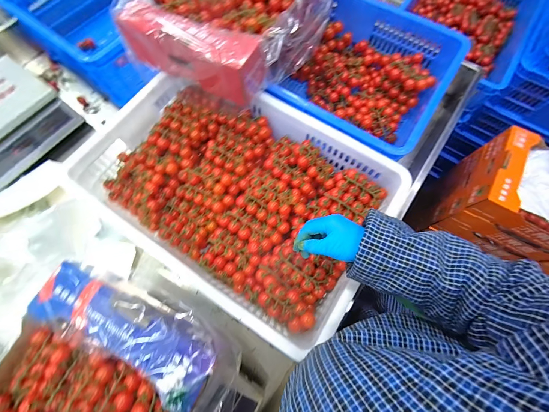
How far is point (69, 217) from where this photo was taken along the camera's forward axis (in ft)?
1.964

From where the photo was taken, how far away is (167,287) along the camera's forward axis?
61.7 cm

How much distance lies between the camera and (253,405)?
46.9 centimetres

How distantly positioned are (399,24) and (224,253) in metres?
0.778

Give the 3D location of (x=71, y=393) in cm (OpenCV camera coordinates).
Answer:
(-30.7, 28.3, 37.1)

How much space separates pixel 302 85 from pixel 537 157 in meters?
0.755

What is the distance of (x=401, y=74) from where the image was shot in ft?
2.194

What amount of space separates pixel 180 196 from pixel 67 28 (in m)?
0.741

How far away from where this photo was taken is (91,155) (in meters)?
0.533

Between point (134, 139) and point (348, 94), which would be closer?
point (134, 139)

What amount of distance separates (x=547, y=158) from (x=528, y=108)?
0.779 ft

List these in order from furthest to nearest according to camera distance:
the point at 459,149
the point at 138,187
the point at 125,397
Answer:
1. the point at 459,149
2. the point at 138,187
3. the point at 125,397

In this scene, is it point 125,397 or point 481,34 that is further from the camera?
point 481,34

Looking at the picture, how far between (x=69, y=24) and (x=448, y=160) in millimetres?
1612

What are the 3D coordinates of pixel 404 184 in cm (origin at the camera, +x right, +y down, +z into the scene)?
(25.9, -4.2, 48.7)

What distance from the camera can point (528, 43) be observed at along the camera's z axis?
0.800 m

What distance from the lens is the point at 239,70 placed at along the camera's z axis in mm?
462

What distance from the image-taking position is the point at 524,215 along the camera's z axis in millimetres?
716

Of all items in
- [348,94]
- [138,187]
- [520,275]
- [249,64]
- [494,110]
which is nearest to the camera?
[520,275]

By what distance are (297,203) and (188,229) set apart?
0.245 meters

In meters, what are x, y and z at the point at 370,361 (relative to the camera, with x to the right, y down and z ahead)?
(0.092, 0.148, 0.233)

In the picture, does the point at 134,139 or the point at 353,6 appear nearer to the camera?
the point at 134,139

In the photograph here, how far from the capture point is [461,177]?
0.957 metres
